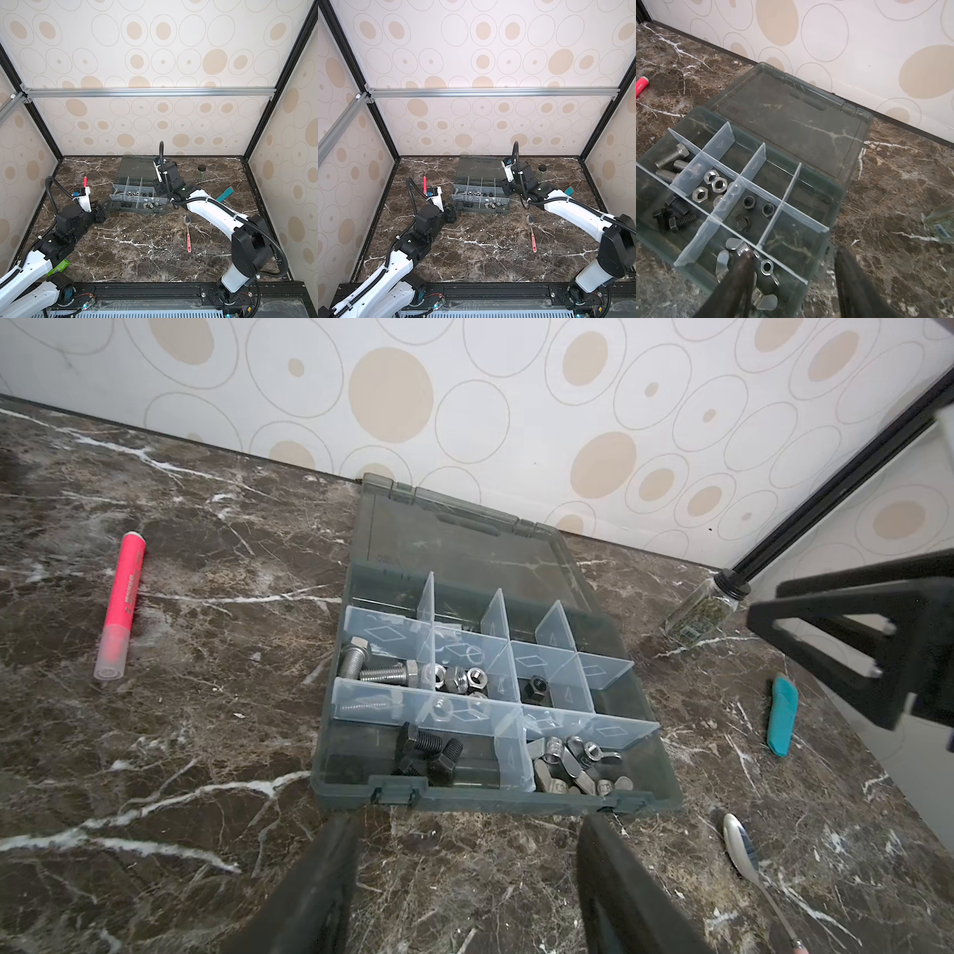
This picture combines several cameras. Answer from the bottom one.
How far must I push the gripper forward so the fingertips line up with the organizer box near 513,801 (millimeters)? 129 millimeters.
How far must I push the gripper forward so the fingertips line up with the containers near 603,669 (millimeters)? 273 millimeters.
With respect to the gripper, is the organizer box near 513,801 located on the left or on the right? Right.
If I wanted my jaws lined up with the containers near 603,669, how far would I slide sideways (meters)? 0.148 meters to the right.
